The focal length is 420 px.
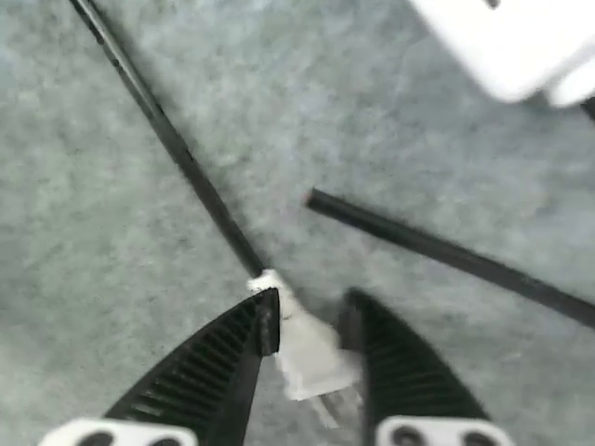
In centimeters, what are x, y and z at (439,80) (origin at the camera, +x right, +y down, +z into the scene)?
(3.0, -3.2, 9.4)

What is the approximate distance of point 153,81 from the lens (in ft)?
0.364

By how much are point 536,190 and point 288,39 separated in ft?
0.223

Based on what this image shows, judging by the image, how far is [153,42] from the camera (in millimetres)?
106

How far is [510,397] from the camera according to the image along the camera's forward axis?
0.413ft

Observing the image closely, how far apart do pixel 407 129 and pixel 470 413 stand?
0.062 m

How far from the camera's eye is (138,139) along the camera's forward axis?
120 mm

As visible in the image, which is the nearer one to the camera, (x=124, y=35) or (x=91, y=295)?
(x=124, y=35)

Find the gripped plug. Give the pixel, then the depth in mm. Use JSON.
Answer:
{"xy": [303, 357], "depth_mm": 120}

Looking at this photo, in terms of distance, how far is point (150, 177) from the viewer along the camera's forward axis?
125mm

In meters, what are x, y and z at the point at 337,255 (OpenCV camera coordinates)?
(0.009, 0.009, 0.120)

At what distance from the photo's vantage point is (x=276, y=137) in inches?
4.30

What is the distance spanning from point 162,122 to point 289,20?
0.043 m

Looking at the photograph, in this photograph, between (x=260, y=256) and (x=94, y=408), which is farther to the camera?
(x=94, y=408)

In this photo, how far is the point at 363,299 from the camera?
0.391 feet

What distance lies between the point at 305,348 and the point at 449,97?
0.077 m

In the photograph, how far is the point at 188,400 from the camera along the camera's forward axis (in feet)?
0.271
